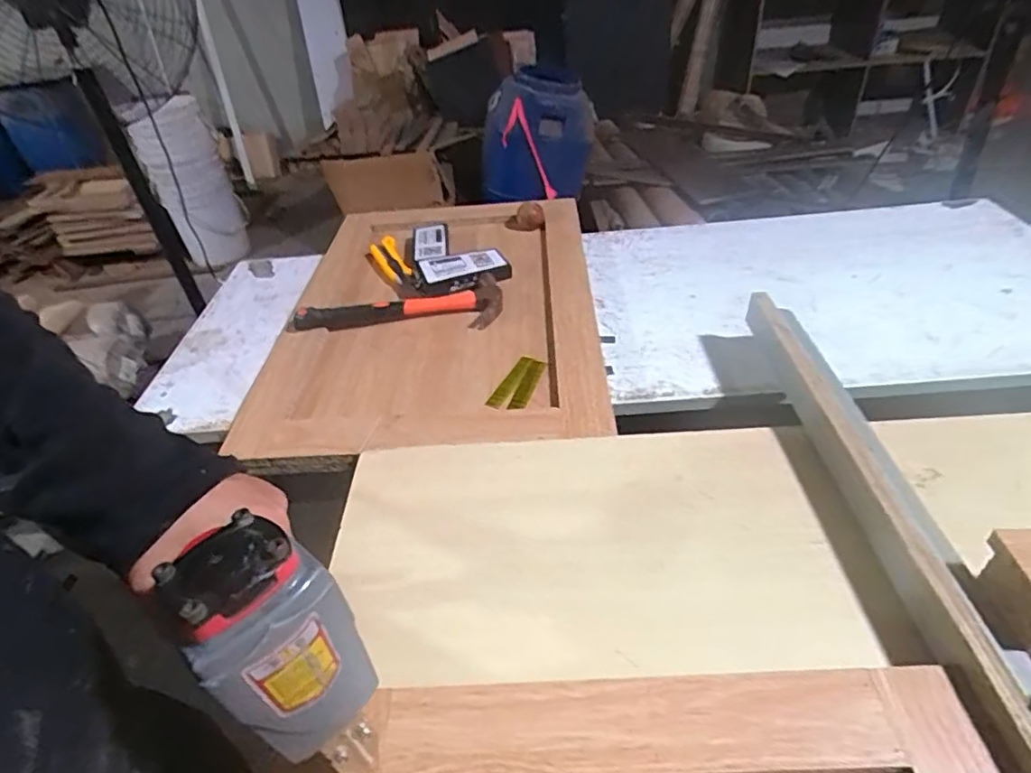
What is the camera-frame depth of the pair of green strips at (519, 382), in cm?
66.7
